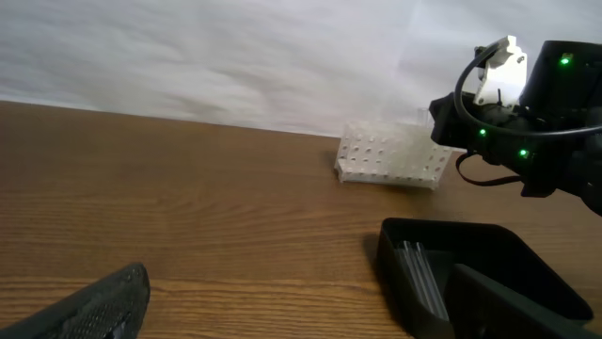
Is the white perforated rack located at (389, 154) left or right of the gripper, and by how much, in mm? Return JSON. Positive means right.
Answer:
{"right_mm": 129}
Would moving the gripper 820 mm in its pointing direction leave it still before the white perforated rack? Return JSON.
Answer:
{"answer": false}
